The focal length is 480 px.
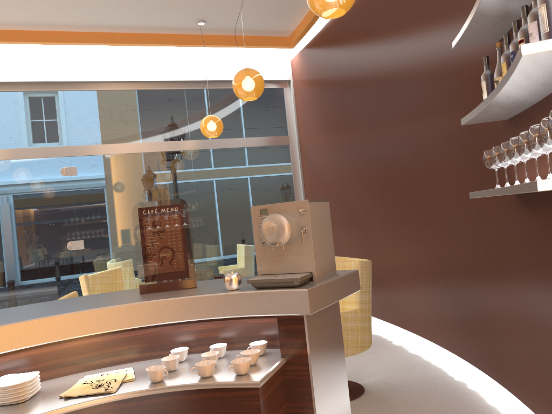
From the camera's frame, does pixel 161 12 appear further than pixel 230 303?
Yes

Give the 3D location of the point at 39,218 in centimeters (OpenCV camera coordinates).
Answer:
(-311, 15, 629)

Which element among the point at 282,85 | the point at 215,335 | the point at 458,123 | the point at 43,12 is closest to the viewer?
the point at 215,335

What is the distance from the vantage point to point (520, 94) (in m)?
2.04

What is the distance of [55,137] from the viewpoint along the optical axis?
6.41 m

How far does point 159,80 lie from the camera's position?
22.3 ft

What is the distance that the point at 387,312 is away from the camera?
17.4 ft

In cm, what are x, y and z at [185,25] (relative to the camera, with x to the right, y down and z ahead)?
(-118, -236, 623)

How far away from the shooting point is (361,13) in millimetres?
5211

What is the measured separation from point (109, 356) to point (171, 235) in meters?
0.58

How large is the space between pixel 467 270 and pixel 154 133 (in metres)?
4.77

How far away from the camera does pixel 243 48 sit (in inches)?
272

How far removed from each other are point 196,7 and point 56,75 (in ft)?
7.07

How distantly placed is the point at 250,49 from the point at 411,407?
17.7 feet

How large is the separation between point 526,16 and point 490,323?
2.14 meters

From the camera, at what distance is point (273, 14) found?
6163 millimetres

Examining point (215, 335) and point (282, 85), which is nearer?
point (215, 335)

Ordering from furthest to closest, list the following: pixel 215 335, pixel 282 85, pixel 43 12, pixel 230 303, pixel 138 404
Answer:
1. pixel 282 85
2. pixel 43 12
3. pixel 215 335
4. pixel 230 303
5. pixel 138 404

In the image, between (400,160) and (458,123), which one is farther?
(400,160)

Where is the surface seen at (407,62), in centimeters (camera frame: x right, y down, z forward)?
(119, -130, 431)

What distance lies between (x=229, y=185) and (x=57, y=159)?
2.37 meters

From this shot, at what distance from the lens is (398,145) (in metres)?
4.68

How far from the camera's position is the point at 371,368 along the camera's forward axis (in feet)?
13.6
